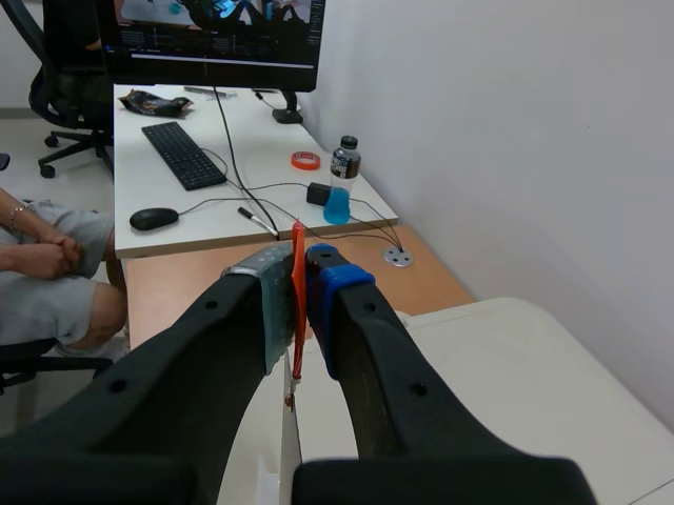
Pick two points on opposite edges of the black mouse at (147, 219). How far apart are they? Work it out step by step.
Physical span ~ 9.9 cm
Edges: (130, 219), (177, 219)
Span in the image = 177 - 130 = 47 px
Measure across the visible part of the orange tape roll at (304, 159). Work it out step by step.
Physical span ~ 9.2 cm
Edges: (290, 160), (319, 160)
Span in the image = 319 - 290 = 29 px
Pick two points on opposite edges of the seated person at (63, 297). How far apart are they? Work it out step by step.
Physical span ~ 37.6 cm
Edges: (63, 207), (63, 350)
Span in the image = 350 - 207 = 143 px
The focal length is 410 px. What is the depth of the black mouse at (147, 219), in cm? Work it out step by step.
Distance from the camera = focal length * physical span / span in the image = 410 * 9.9 / 47 = 86.4 cm
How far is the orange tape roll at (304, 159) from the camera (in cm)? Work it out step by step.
Distance from the camera = focal length * physical span / span in the image = 410 * 9.2 / 29 = 130.1 cm
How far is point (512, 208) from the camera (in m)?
0.791
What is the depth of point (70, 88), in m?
1.954
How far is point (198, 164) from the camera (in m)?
1.146
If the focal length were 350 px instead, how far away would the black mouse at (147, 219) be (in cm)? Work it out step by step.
Distance from the camera = focal length * physical span / span in the image = 350 * 9.9 / 47 = 73.7 cm
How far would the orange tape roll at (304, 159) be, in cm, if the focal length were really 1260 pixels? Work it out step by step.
Distance from the camera = focal length * physical span / span in the image = 1260 * 9.2 / 29 = 399.7 cm
